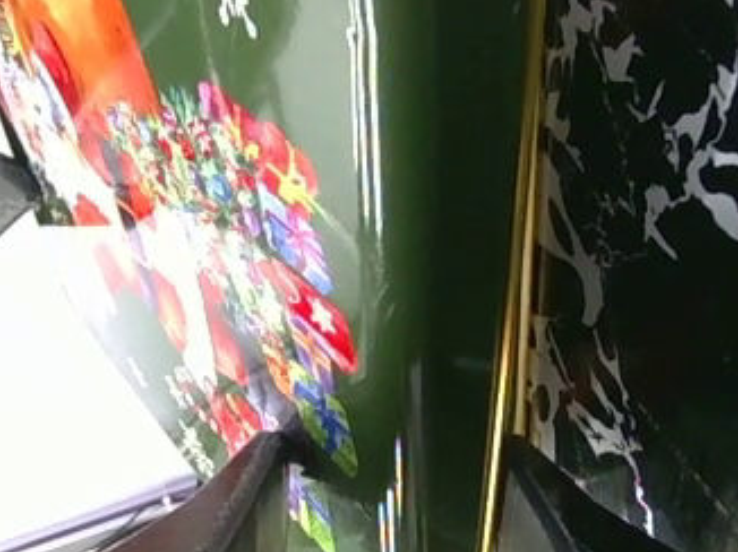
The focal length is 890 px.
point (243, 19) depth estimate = 10.4 centimetres
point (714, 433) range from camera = 11.9 centimetres
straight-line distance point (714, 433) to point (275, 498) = 6.2 centimetres
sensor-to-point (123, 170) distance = 16.4 centimetres
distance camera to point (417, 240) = 9.8 centimetres
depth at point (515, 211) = 10.1 centimetres
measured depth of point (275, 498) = 12.5 centimetres
